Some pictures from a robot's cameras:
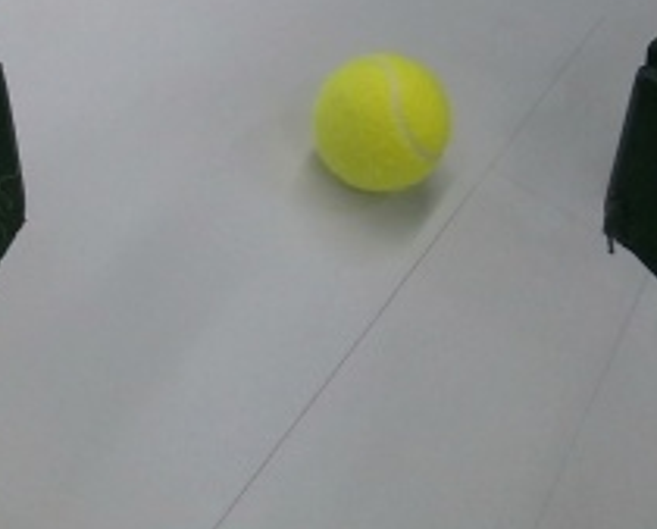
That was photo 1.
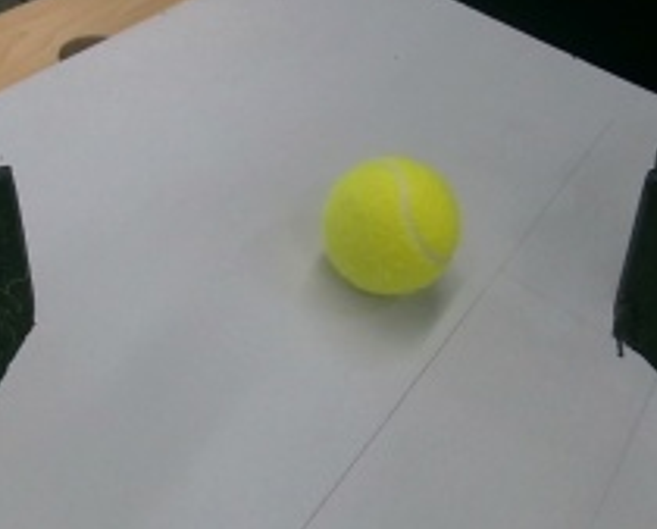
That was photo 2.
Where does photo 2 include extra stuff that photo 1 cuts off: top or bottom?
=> Top
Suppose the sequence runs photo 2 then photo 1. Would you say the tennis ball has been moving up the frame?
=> Yes
